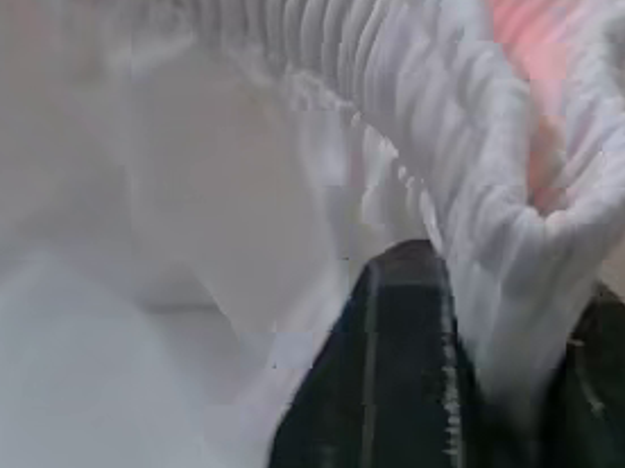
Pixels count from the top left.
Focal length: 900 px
### Quick one: depth of the spot at (460,405)?
6.1 cm

### Can you tell how far the spot at (272,464) is from the camera?
6.2 cm

### Work out how far the spot at (103,32) is from the spot at (358,32).
3.5 cm

### The spot at (617,35) is less than 10 cm from camera, true?
yes

### So how far away from us is the spot at (336,28) in this picture?
9.5 cm

### Does the spot at (476,421) appear closer to the camera than the spot at (358,32) in this picture?
yes

### If I'm looking through this camera, how far away is the spot at (103,32)?
11.1 cm

